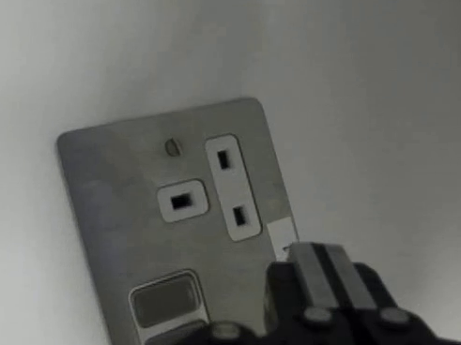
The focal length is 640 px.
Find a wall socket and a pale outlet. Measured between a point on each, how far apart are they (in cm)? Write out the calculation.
Wall socket: at (183, 237), depth ~ 23.2 cm
Pale outlet: at (232, 187), depth ~ 24.4 cm
Offset across the image ~ 2.6 cm
Depth offset = 24.4 - 23.2 = 1.2 cm
Distance = sqrt(offset across the image**2 + depth offset**2) = sqrt(2.6**2 + 1.2**2) = 2.9 cm
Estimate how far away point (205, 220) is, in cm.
23.7
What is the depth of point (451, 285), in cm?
28.9
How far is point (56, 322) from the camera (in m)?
0.21
